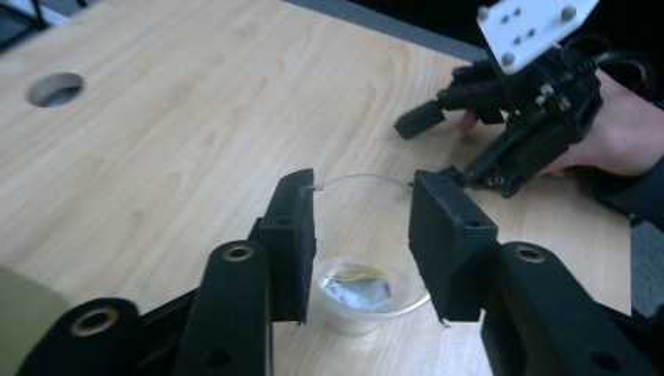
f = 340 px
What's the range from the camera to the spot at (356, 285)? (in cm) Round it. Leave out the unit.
23

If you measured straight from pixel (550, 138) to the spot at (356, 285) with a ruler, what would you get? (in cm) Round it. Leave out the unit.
16

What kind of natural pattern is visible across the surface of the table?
Woodgrain

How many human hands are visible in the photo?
One

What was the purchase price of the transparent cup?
The photo cannot show this.

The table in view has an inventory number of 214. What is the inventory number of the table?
It is 214.

